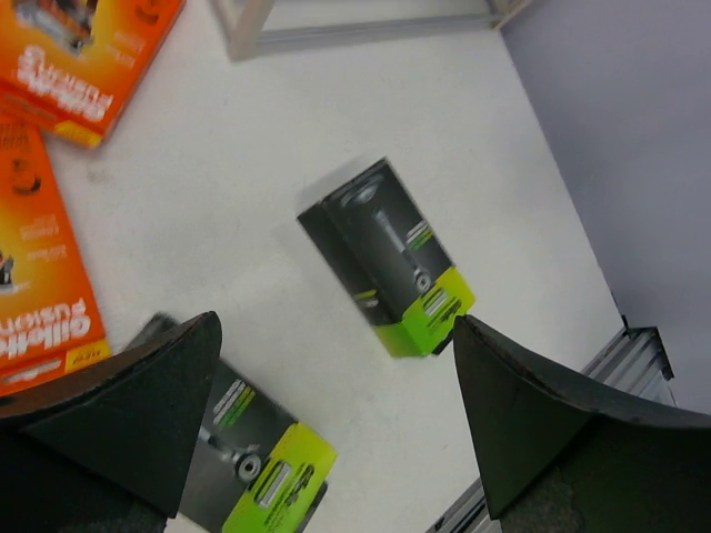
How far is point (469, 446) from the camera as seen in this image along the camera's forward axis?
19.63 inches

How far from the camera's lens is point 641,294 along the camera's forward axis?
0.732m

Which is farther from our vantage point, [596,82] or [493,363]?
[596,82]

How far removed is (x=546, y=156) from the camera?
68.2cm

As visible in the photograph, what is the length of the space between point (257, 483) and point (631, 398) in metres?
0.303

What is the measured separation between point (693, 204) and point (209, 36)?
679mm

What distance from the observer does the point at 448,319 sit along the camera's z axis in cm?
44.7

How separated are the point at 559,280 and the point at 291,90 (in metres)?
0.459

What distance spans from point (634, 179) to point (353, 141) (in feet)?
1.539

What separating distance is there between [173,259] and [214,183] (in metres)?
0.081

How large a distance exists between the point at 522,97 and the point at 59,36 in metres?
0.609

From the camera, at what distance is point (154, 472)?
101 mm

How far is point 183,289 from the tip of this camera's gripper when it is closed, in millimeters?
263

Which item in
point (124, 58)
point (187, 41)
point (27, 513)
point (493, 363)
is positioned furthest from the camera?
point (187, 41)

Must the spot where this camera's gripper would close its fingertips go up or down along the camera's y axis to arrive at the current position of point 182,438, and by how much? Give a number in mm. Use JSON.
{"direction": "down", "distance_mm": 28}

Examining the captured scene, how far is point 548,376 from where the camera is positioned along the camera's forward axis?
90 millimetres

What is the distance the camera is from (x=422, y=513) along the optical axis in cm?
45.1

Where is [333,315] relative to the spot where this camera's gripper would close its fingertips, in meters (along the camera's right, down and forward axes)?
(-0.015, 0.028, 0.291)

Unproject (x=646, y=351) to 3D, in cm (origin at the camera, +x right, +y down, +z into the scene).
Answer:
(49.4, 13.5, 72.9)

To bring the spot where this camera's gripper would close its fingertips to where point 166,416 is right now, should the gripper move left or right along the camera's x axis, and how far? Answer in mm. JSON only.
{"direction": "left", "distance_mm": 41}

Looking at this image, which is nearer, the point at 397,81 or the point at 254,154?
the point at 254,154

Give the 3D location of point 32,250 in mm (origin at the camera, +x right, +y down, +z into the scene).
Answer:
(-224, -15, 302)

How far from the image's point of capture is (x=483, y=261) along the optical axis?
22.25 inches

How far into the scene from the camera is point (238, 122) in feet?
1.395

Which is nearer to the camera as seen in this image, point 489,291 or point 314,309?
point 314,309

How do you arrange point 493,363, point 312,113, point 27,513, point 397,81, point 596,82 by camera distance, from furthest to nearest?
point 596,82, point 397,81, point 312,113, point 493,363, point 27,513

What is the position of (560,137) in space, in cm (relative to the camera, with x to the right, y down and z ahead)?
(34.8, -22.6, 72.8)
